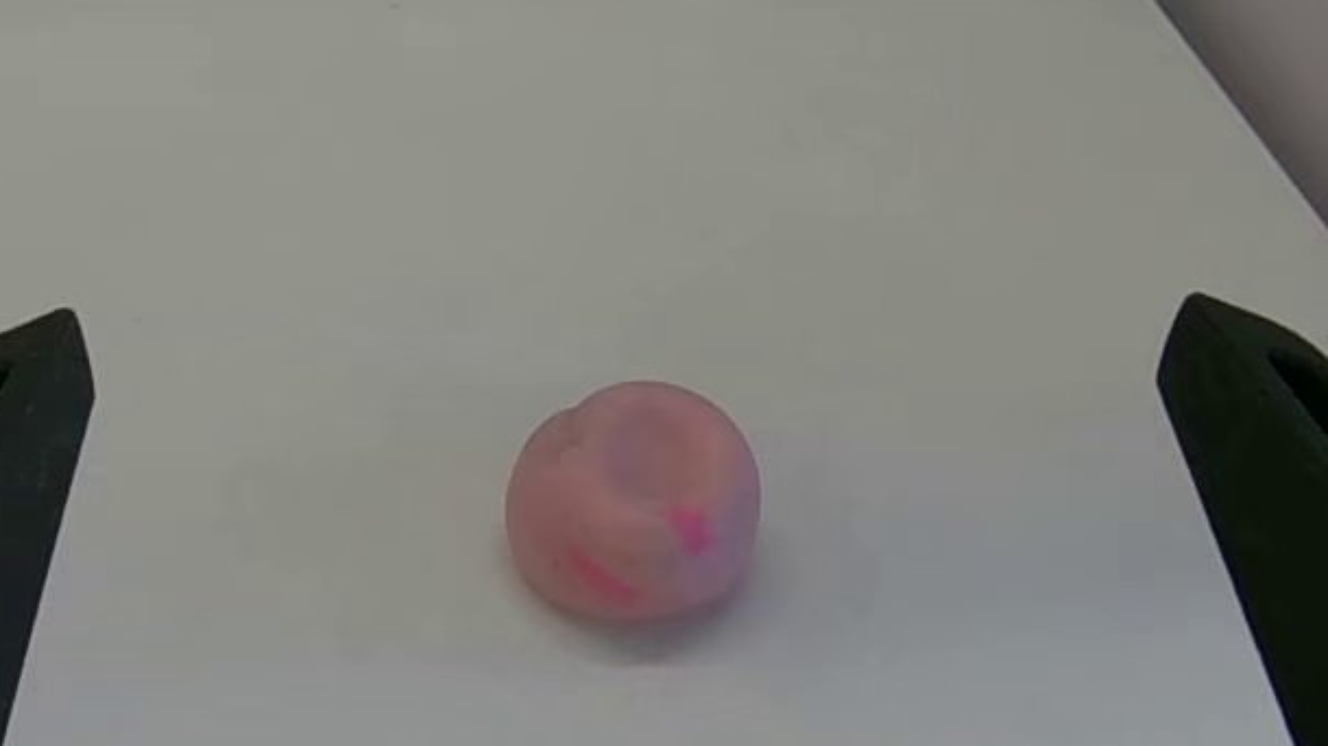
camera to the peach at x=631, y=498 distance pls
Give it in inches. 13
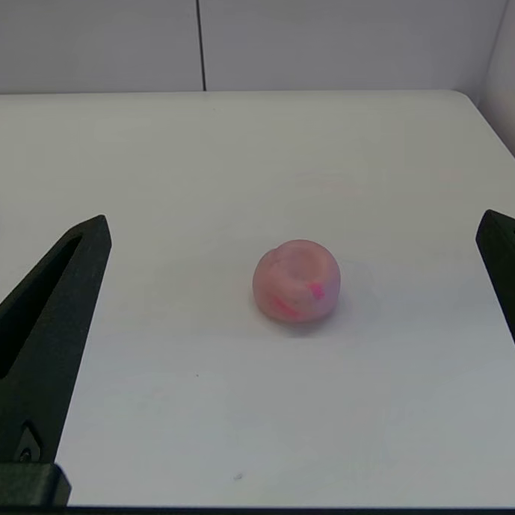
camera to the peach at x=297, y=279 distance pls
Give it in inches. 13
